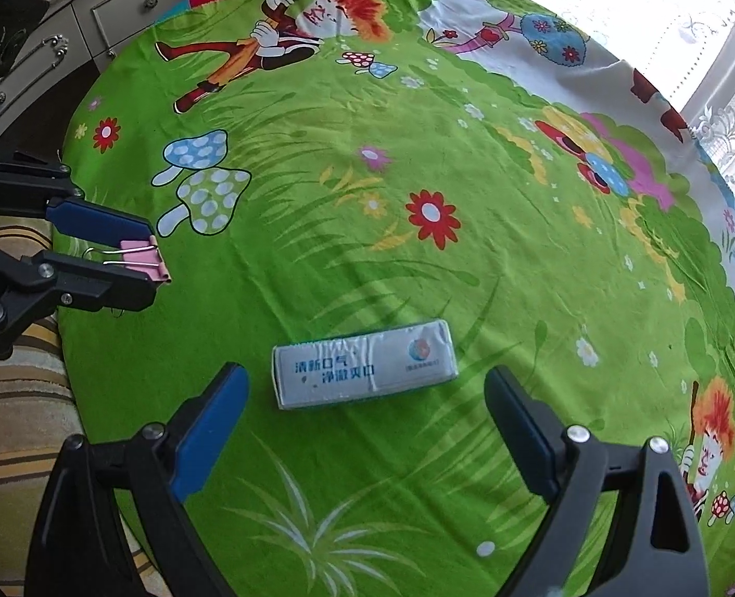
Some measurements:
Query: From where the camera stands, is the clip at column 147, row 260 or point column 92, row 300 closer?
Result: point column 92, row 300
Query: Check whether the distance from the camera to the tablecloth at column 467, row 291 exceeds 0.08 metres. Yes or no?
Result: yes
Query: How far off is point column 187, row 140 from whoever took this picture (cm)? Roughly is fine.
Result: 19 centimetres
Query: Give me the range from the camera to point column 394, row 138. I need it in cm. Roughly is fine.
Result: 21 centimetres
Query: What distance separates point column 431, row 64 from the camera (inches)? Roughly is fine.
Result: 10 inches
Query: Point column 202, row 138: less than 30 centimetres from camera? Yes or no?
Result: yes
